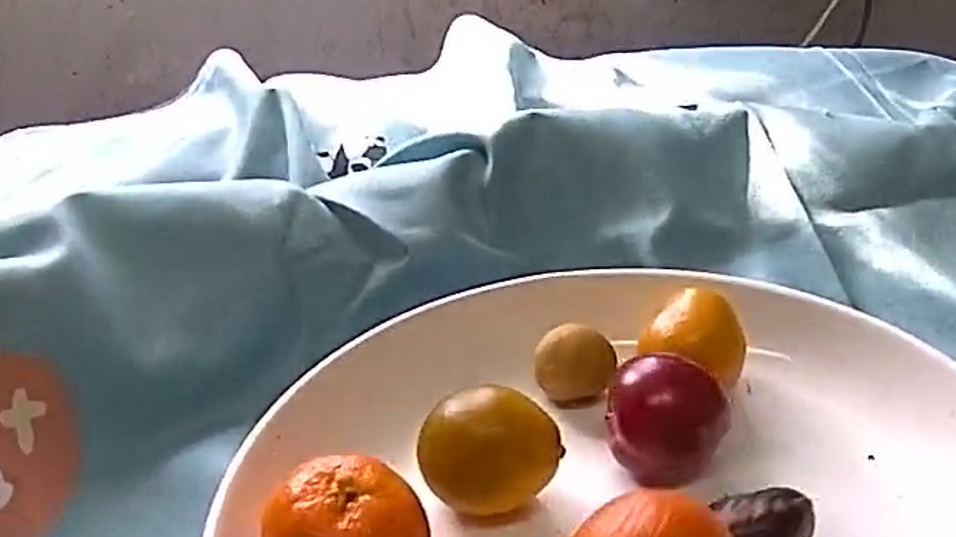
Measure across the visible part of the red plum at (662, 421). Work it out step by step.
True size ≈ 3.7 cm
Opposite edges: (606, 398), (716, 443)
Apparent size = sqrt((716 - 606)^2 + (443 - 398)^2) = 119 px
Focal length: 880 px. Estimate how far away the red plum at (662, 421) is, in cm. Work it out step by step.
Distance from the camera = focal length * true size / apparent size = 880 * 3.7 / 119 = 27.4 cm
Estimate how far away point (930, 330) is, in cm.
34.7
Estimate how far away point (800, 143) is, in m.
0.400
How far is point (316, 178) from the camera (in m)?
0.418
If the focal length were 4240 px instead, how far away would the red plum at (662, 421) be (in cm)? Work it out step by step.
Distance from the camera = focal length * true size / apparent size = 4240 * 3.7 / 119 = 131.8 cm
